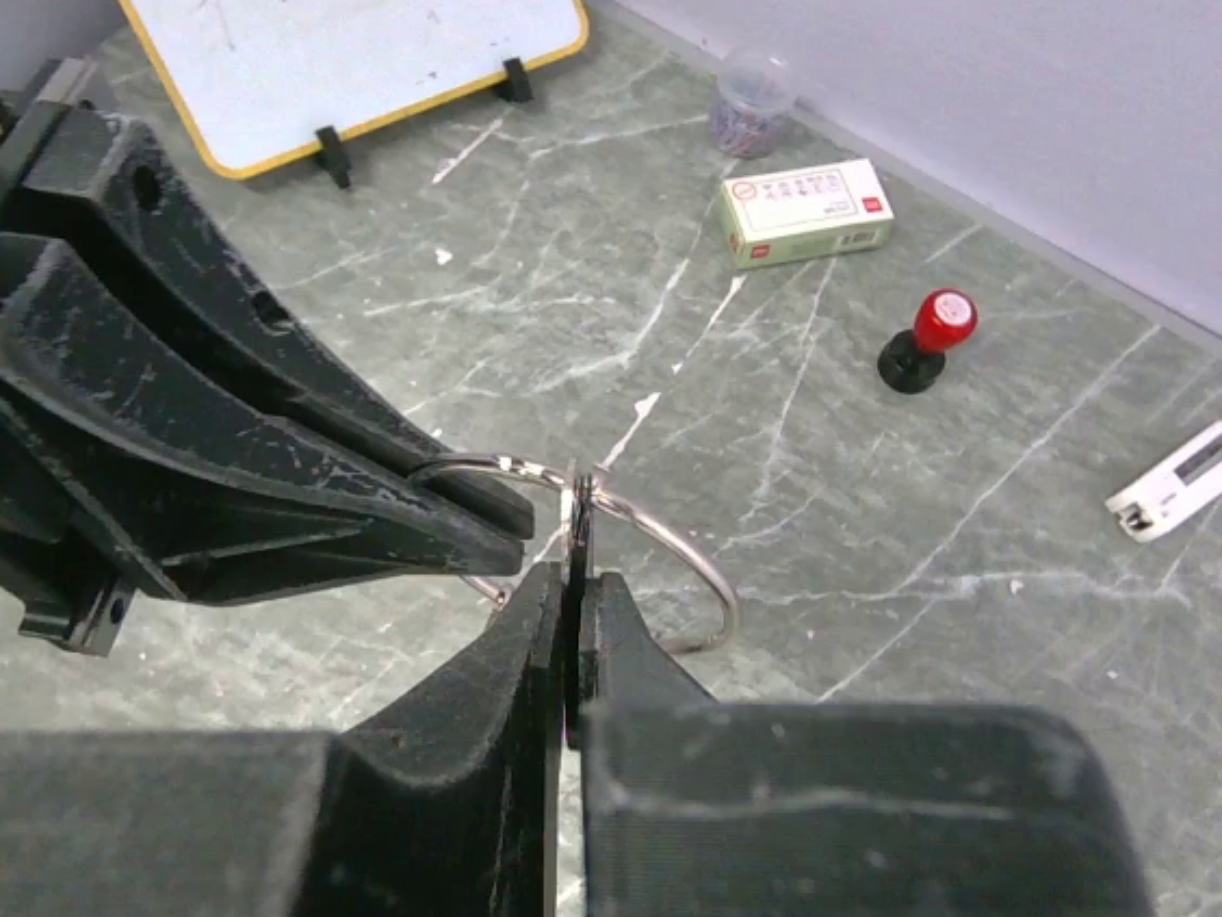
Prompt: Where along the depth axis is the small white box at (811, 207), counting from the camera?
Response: 592 mm.

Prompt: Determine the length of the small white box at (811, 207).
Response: 119 mm.

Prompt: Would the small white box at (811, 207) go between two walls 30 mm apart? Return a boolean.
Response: False

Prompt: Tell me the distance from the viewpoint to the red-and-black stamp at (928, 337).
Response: 537 mm.

